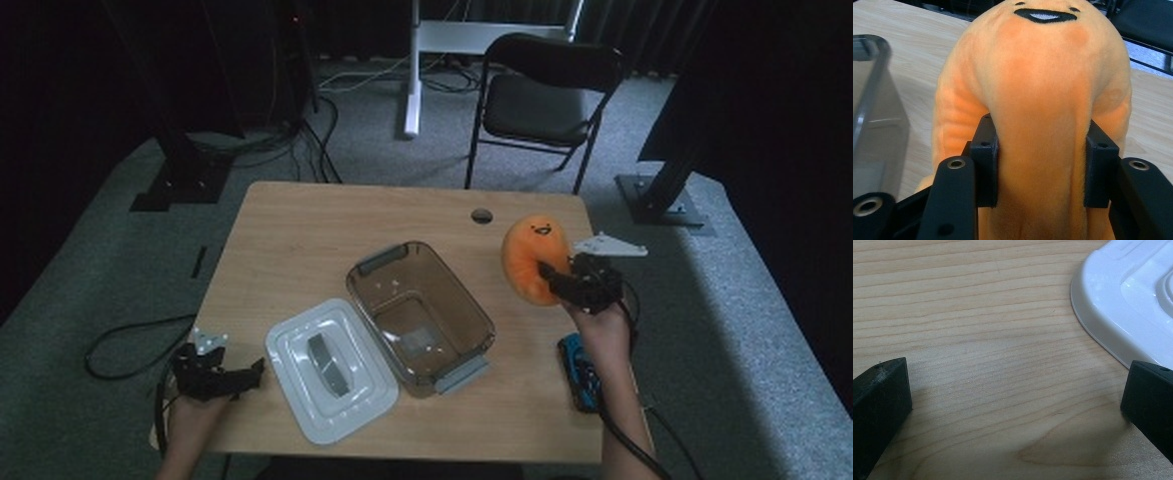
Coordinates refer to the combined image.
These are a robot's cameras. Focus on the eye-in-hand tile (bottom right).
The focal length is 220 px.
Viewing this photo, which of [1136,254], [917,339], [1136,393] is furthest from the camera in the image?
[1136,254]

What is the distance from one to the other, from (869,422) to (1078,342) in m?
0.10

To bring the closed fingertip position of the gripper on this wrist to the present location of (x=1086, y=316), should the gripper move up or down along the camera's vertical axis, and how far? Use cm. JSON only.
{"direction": "up", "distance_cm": 3.0}

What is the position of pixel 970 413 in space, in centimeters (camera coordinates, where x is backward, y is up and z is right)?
(-9.6, -2.4, -1.9)

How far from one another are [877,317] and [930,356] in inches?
1.57

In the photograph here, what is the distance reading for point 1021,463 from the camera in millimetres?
89

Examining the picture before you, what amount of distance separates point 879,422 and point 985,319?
0.236ft

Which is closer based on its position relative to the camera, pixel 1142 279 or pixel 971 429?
pixel 971 429

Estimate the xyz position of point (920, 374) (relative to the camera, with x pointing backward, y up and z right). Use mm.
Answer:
(-102, -7, -45)

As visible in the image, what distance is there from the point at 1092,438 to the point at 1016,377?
4.2 cm

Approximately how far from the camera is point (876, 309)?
11.5cm

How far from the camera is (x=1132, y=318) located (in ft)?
0.35

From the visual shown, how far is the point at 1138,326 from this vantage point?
0.11m

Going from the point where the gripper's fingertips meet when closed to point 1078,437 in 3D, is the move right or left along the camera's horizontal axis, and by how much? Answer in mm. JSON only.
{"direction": "right", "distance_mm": 27}

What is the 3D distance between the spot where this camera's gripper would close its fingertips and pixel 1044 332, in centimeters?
2.7

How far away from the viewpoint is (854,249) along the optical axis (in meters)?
0.13

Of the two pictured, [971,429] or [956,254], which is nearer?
[971,429]

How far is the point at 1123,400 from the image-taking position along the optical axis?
0.314 ft

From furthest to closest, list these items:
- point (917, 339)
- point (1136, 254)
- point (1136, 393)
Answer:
point (1136, 254), point (917, 339), point (1136, 393)

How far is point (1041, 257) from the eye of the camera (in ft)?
0.46

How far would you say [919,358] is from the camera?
0.344 ft

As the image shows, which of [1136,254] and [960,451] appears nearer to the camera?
[960,451]

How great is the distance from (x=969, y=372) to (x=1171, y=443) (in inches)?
3.15

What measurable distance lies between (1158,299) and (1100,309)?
0.122ft

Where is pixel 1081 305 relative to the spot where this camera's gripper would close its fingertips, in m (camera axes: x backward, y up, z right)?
(-0.002, 0.036, 0.035)

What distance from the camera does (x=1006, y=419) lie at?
9.6cm

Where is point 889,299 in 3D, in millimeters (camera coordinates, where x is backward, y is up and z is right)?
(-118, 35, -70)
